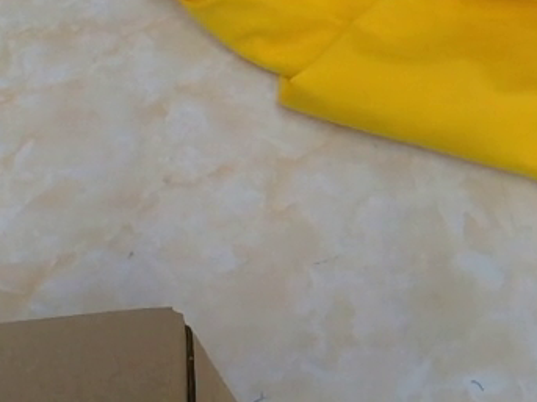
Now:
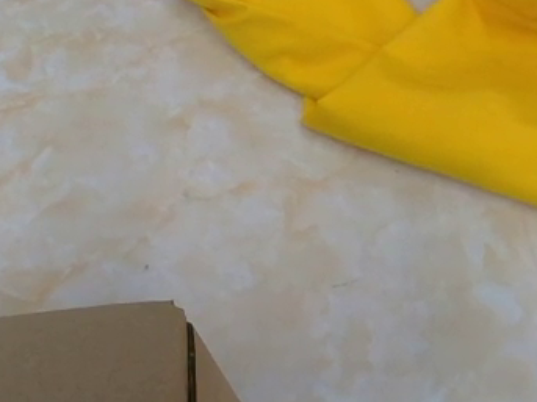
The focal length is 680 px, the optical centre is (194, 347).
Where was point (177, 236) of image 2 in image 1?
[160, 222]
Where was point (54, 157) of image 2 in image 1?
[35, 150]
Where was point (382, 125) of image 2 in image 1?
[356, 100]
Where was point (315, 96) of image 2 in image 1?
[289, 74]
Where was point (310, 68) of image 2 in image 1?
[283, 47]
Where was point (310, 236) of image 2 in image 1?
[291, 215]
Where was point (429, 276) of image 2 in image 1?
[410, 248]
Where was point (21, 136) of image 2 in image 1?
[2, 132]
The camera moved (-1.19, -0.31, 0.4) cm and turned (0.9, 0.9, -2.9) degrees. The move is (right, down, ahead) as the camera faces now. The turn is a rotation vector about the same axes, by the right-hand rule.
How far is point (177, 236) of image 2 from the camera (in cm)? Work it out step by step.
Match in image 1: (160, 222)
Lens distortion: small
Corrected for the turn = (160, 222) rotated by (-0.9, -0.9, 2.9) degrees = (155, 231)
Disparity in x = 155 − 177 = -22 px
Pixels from centre = 155 − 194 = -39 px
Depth = (focal length × move right − pixels from centre × move ahead) / disparity = (680 × (-1.19) − (-39) × 0.4) / (-22) = (-809.2 − (-15.6)) / (-22) = -793.6 / (-22) = 36.1 cm
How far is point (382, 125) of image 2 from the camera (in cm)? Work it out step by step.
Match in image 1: (356, 100)
Lens distortion: small
Corrected for the turn = (356, 100) rotated by (-0.9, -0.9, 2.9) degrees = (356, 121)
Disparity in x = 356 − 382 = -26 px
Pixels from centre = 356 − 194 = 162 px
Depth = (focal length × move right − pixels from centre × move ahead) / disparity = (680 × (-1.19) − 162 × 0.4) / (-26) = (-809.2 − 64.8) / (-26) = -874 / (-26) = 33.6 cm
